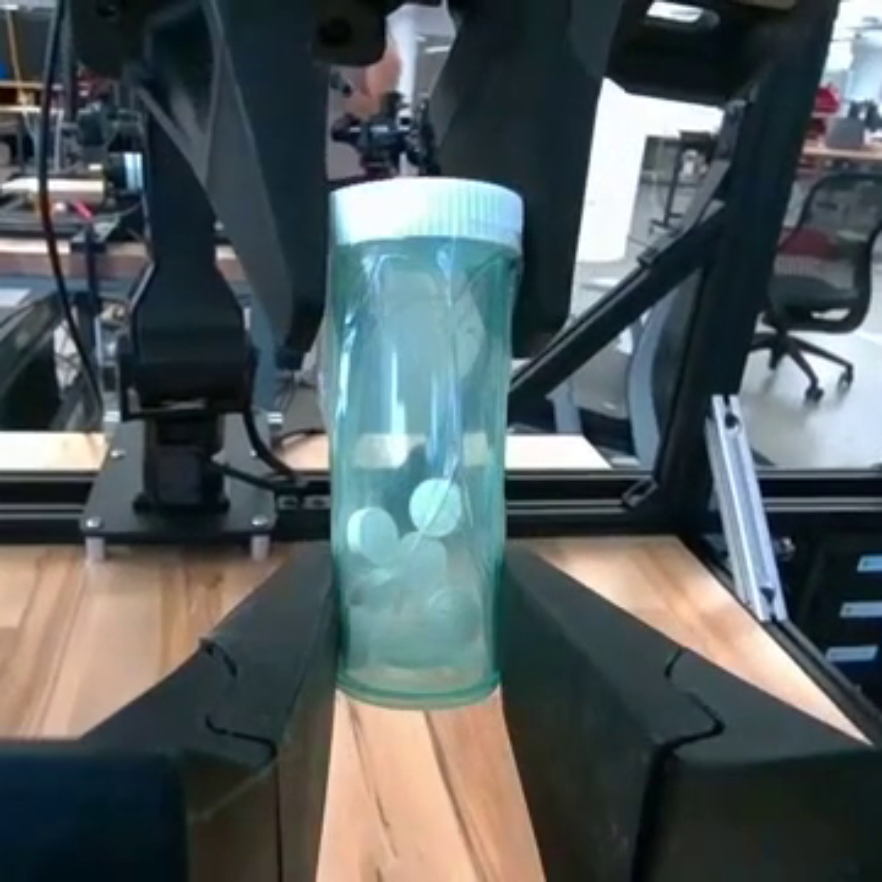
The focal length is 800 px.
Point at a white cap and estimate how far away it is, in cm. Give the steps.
Location: (403, 207)
Endpoints: (331, 208), (522, 216)
Apparent span = √((522 - 331)² + (216 - 208)²) = 191 px
True span ≈ 2.4 cm
Distance = focal length · true span / apparent span = 800 · 2.4 / 191 = 10.1 cm
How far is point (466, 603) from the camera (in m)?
0.10
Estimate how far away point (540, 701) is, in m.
0.09
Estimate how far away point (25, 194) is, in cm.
191.2
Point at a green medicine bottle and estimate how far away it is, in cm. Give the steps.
Location: (425, 260)
Endpoints: (398, 706), (428, 178)
Apparent span = √((428 - 398)² + (706 - 178)²) = 529 px
True span ≈ 6.4 cm
Distance = focal length · true span / apparent span = 800 · 6.4 / 529 = 9.7 cm
